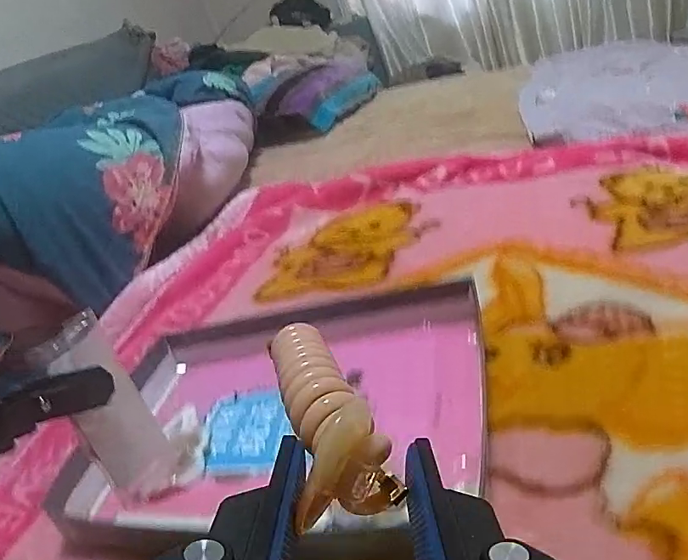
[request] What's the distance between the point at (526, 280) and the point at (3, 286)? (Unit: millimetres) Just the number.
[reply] 649
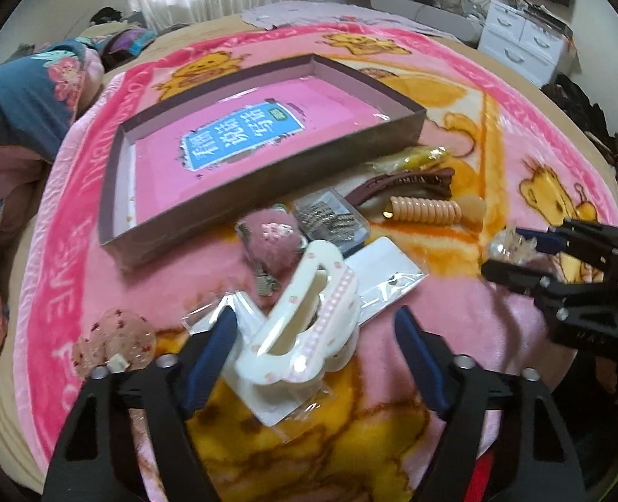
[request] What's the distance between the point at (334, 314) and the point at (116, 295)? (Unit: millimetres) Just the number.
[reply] 173
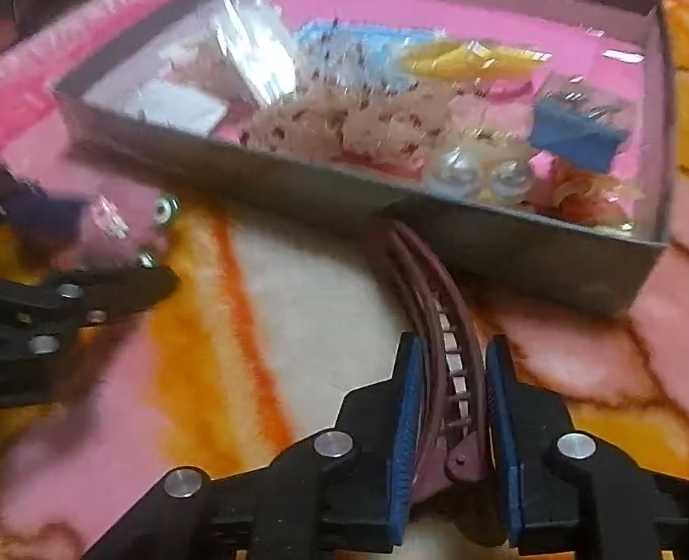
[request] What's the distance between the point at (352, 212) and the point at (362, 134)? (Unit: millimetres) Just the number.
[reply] 31
